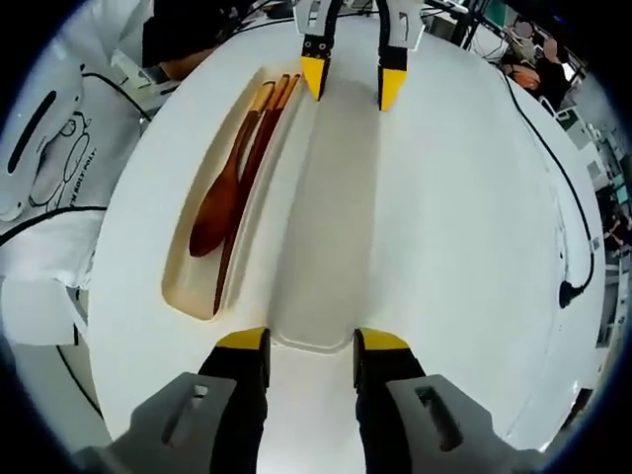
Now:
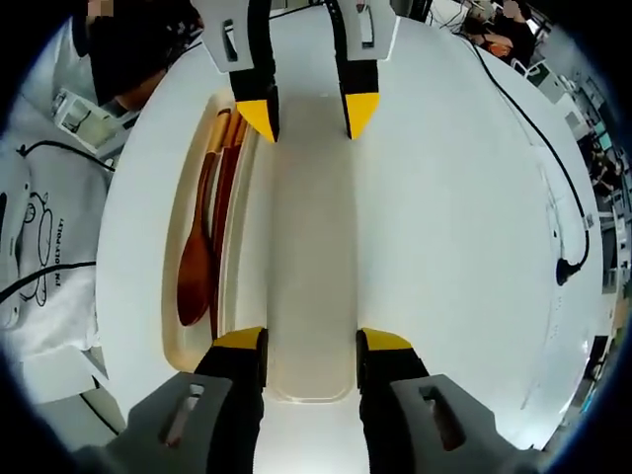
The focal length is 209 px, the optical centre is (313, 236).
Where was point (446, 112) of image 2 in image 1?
[466, 118]
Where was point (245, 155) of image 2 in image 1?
[285, 118]
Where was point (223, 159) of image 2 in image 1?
[264, 119]
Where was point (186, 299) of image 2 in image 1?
[201, 230]
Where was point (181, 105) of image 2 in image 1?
[228, 74]
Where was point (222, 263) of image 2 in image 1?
[246, 202]
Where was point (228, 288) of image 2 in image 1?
[246, 227]
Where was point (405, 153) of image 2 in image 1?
[425, 142]
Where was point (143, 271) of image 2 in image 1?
[162, 207]
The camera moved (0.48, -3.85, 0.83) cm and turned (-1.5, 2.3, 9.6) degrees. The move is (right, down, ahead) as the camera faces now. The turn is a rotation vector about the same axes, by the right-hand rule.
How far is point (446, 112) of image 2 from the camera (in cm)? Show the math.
In image 1: (466, 118)
Lens distortion: too large to triangulate
Estimated depth ≈ 16.3 cm
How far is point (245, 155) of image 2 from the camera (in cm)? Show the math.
In image 1: (285, 118)
Lens distortion: too large to triangulate
Estimated depth ≈ 14.9 cm
